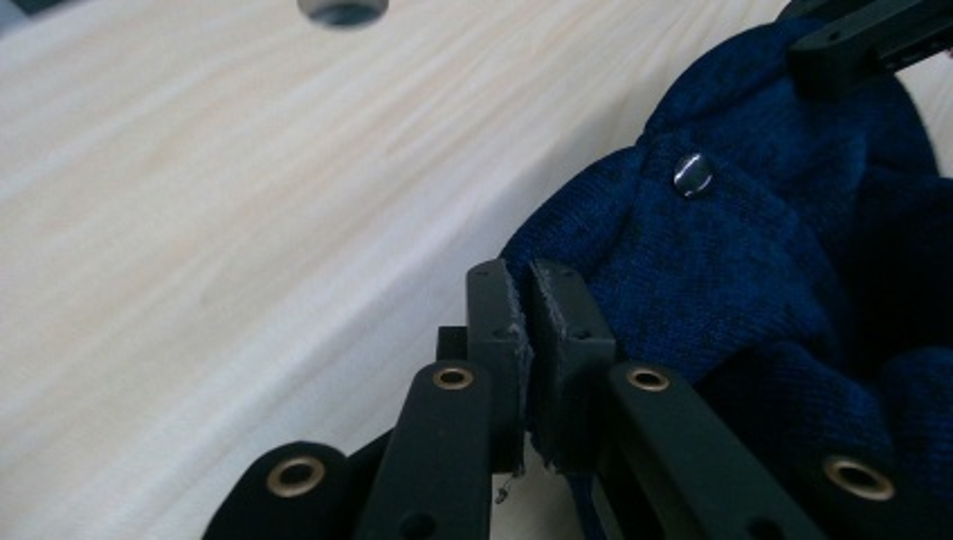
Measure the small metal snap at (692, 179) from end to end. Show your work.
Real span ≈ 1.0 cm
Edges: (692, 154), (692, 196)
Span in pixels = 196 - 154 = 42 px
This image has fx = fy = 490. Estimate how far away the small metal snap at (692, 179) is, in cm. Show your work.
Distance = focal length · real span / span in pixels = 490 · 1.0 / 42 = 11.7 cm
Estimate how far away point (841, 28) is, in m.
0.128
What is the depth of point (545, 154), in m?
0.236
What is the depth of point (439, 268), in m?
0.202
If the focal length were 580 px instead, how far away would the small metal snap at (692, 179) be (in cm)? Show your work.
Distance = focal length · real span / span in pixels = 580 · 1.0 / 42 = 13.8 cm
